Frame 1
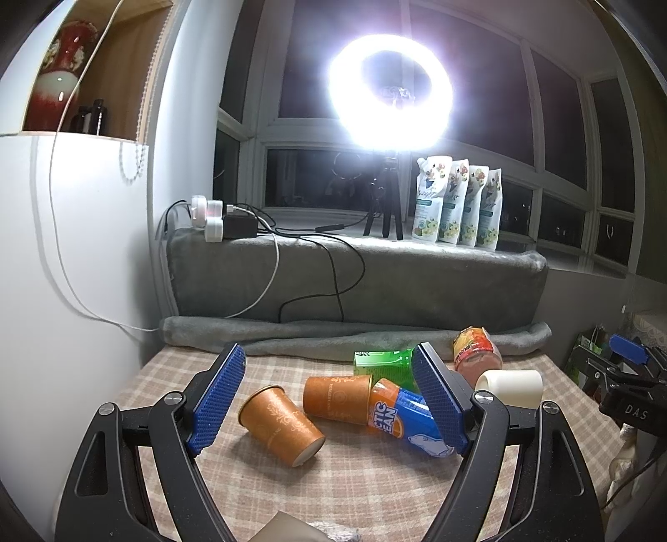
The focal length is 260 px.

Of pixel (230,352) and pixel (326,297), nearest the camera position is pixel (230,352).
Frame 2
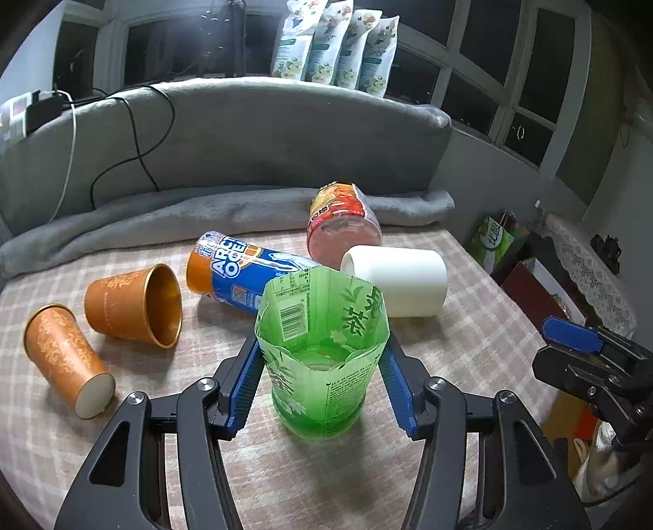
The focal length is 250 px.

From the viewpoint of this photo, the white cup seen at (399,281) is 21.7 cm away.
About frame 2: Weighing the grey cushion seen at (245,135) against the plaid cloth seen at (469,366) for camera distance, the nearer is the plaid cloth.
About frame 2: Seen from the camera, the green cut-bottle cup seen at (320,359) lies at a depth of 15.0 cm.
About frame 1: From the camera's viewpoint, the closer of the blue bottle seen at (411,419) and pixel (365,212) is the blue bottle seen at (411,419).
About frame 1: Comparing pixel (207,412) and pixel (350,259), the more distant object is pixel (350,259).
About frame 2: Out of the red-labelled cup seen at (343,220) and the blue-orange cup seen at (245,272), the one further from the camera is the red-labelled cup.
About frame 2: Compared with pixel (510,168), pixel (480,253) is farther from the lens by 13.6 cm.
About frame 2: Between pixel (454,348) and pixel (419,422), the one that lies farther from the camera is pixel (454,348).
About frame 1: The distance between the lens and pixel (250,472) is 21.1 cm.
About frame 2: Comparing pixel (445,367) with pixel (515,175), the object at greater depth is pixel (515,175).
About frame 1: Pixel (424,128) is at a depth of 45.3 cm.
